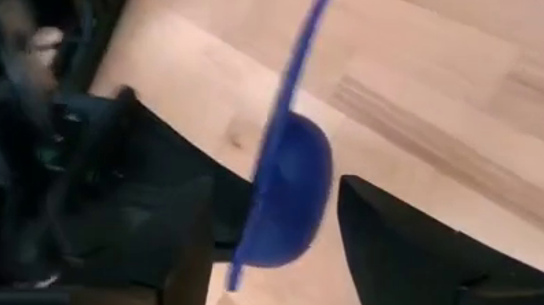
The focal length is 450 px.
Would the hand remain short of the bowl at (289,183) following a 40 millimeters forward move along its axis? No.
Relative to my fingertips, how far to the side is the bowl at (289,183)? 4 millimeters right.
